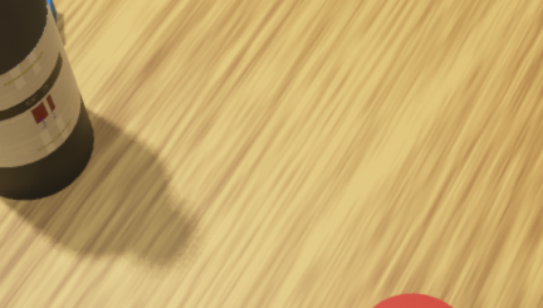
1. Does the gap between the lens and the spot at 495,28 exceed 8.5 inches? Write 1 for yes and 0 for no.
1
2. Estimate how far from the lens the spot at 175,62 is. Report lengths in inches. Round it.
19
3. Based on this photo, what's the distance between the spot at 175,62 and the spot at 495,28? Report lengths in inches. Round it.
7
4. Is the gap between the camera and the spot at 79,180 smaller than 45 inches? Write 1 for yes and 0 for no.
1
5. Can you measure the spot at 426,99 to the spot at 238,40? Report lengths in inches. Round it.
4
